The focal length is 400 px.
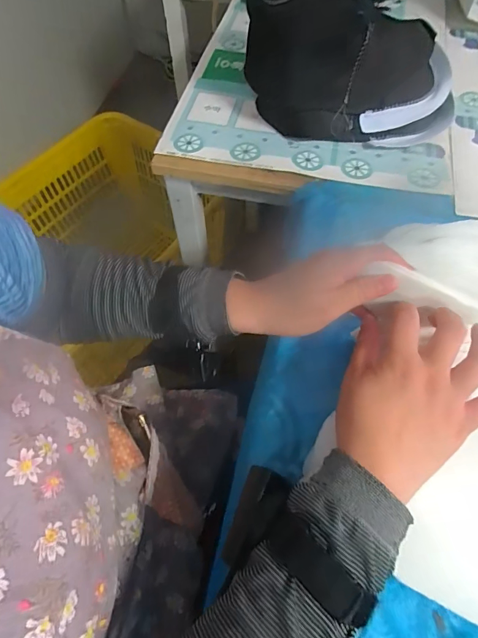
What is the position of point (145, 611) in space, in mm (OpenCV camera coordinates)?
(-90, 283, 400)

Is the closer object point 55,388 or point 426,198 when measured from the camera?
point 55,388

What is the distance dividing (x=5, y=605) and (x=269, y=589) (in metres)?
0.143

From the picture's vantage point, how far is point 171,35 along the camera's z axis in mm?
1061

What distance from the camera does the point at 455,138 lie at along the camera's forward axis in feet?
1.821

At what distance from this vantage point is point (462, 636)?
288mm

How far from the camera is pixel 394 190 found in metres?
0.509

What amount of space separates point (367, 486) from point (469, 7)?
853mm

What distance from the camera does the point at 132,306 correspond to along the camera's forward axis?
0.375 meters

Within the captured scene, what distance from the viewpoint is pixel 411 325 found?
0.997 feet

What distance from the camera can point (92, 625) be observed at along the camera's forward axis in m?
0.240

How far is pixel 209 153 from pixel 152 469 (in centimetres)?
40.7

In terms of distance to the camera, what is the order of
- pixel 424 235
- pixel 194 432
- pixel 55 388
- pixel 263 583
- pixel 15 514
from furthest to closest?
pixel 194 432
pixel 424 235
pixel 55 388
pixel 263 583
pixel 15 514

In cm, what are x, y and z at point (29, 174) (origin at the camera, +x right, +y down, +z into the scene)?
(-58.1, -40.3, 111.5)

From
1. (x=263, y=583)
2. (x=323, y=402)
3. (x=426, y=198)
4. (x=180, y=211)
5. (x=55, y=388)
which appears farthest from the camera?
(x=180, y=211)

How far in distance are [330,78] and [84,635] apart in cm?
58.6

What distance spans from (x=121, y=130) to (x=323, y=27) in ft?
3.063

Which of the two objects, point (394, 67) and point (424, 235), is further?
point (394, 67)

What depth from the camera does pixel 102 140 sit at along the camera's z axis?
4.048ft

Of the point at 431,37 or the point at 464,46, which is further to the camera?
the point at 464,46

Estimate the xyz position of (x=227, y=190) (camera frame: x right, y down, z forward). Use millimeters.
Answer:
(-16, -187, 574)

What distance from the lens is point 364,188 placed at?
1.691 feet
